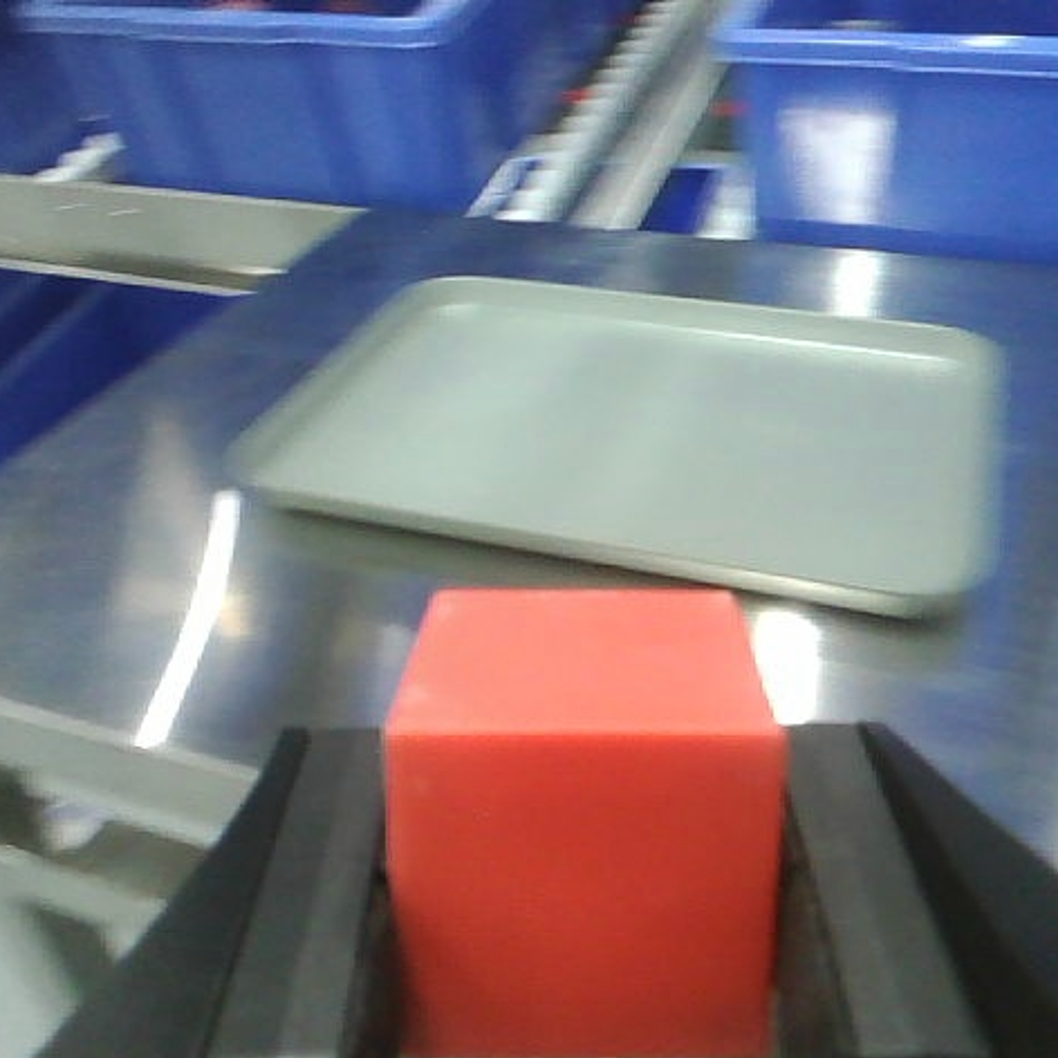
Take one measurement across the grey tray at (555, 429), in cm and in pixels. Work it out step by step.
Physical size ≈ 37.2 cm
Opposite edges: (286, 400), (992, 478)
Size in the image = √((992 - 286)² + (478 - 400)²) = 710 px
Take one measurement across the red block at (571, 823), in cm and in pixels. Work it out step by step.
Physical size ≈ 3.3 cm
Opposite edges: (388, 823), (781, 823)
Size in the image = 781 - 388 = 393 px
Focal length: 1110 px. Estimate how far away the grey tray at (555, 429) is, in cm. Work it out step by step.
Distance from the camera = focal length · physical size / size in the image = 1110 · 37.2 / 710 = 58.2 cm
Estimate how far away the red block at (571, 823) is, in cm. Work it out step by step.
Distance from the camera = focal length · physical size / size in the image = 1110 · 3.3 / 393 = 9.3 cm
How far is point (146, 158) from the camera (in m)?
0.954
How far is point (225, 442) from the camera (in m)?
0.615
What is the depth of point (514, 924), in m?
0.097
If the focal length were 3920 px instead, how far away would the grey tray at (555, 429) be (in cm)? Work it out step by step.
Distance from the camera = focal length · physical size / size in the image = 3920 · 37.2 / 710 = 205.4 cm
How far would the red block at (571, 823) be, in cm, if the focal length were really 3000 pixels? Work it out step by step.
Distance from the camera = focal length · physical size / size in the image = 3000 · 3.3 / 393 = 25.2 cm
